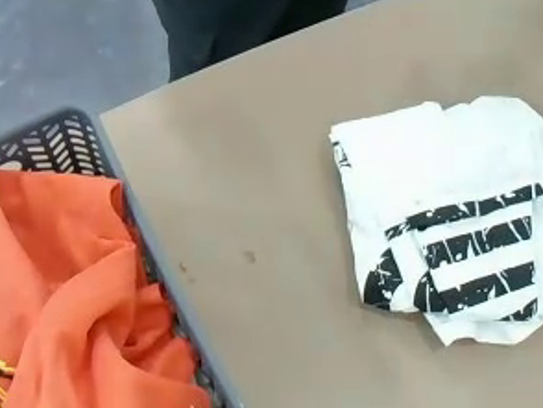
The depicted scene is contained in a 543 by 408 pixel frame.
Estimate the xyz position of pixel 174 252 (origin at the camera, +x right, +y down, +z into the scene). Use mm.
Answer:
(-84, 41, 570)

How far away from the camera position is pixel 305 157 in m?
0.610

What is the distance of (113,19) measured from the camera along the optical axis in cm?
171.3

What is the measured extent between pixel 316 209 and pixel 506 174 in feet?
0.558

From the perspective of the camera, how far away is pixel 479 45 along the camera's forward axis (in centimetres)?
67.2

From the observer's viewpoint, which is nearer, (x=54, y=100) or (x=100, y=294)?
(x=100, y=294)

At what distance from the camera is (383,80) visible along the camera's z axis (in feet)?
2.120

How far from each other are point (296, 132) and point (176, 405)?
30.4 cm

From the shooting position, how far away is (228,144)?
612 mm

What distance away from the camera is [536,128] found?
0.580 meters

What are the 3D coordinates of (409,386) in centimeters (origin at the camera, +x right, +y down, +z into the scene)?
(11.2, 15.3, 53.4)

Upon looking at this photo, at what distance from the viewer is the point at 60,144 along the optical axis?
1.655ft

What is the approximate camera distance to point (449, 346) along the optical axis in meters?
0.548

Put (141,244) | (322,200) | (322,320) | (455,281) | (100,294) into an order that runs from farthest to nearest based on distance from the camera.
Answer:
(322,200)
(322,320)
(455,281)
(141,244)
(100,294)

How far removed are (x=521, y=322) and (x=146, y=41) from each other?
1.385 metres

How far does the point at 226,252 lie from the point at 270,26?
0.481 m

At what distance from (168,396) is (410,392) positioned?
8.95 inches

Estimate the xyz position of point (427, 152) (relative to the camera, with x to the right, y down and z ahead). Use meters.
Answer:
(0.134, -0.045, 0.564)

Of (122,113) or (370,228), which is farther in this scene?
(122,113)

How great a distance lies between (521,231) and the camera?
0.526m

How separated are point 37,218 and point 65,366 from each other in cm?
12.9

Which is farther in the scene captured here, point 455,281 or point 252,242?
point 252,242

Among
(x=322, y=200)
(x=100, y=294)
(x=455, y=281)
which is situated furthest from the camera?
(x=322, y=200)
